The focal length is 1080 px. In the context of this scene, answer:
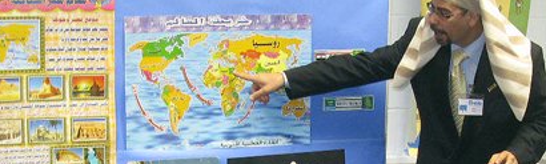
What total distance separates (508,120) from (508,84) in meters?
0.15

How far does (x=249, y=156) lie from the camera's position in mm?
3492

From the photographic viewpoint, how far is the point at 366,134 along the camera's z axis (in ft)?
11.9

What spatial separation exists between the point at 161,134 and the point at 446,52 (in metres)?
0.92

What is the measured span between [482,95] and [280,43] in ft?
2.21

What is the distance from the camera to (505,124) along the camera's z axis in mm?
3326

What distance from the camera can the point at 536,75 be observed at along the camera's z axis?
3.33 m

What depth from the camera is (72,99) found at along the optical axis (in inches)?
131

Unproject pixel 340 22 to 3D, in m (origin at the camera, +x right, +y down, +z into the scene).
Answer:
(0.22, -0.20, 3.56)

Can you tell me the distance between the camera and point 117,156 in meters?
3.39

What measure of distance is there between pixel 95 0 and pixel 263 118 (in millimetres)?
647

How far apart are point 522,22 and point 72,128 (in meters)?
2.11

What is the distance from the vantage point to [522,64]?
10.6ft

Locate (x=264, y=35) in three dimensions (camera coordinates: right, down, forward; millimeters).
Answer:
(-27, -149, 3483)

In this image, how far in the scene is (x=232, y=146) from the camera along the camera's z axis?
348cm

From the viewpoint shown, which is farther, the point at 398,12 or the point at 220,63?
the point at 398,12

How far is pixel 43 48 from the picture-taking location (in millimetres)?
3284

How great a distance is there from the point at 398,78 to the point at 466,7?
319 millimetres

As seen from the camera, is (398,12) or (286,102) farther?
(398,12)

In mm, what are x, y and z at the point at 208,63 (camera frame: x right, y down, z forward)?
(-201, -58, 3429)
